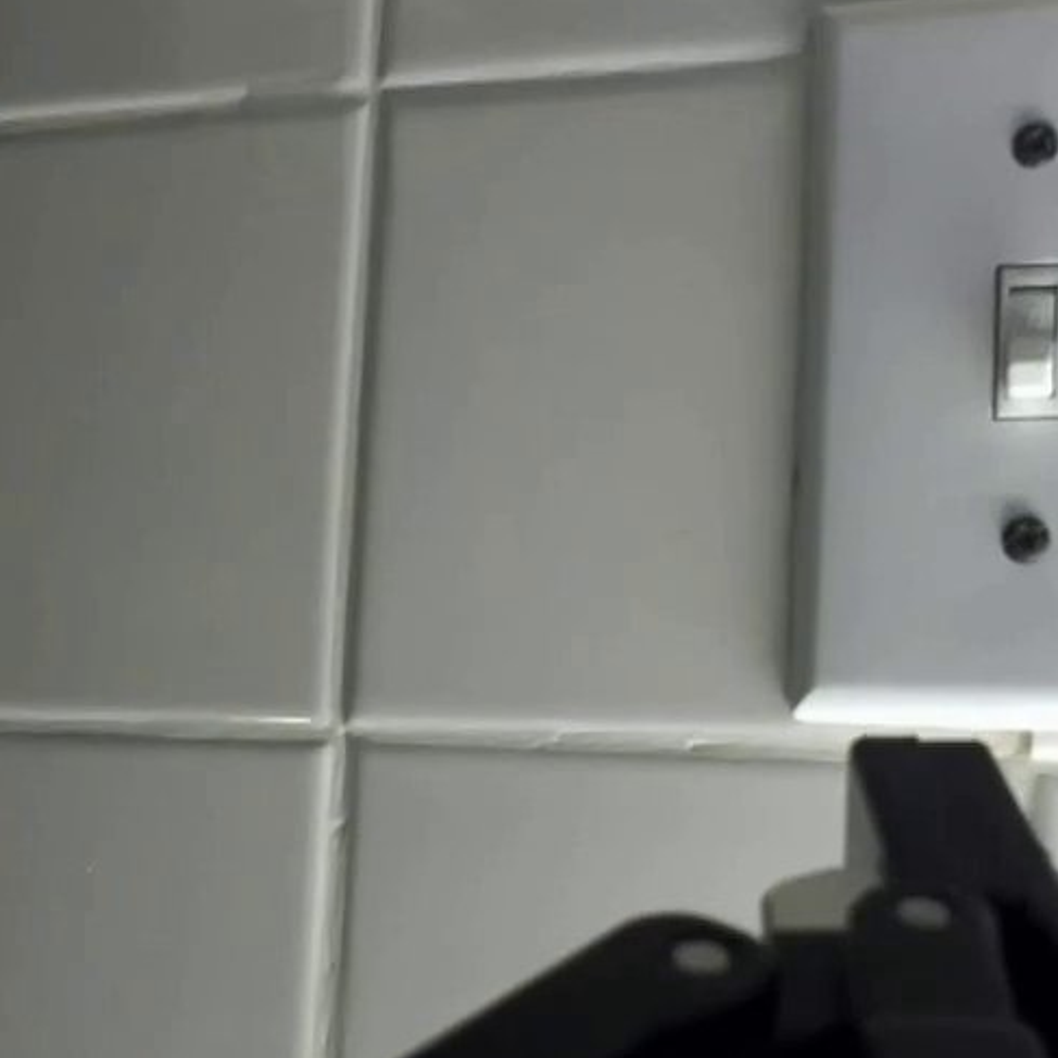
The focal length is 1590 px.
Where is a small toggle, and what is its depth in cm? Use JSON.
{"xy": [1033, 342], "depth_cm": 23.4}
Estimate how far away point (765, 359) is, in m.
0.251
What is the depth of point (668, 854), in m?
0.246
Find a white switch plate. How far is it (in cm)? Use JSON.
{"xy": [1041, 639], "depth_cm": 22.9}
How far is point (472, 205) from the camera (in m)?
0.267
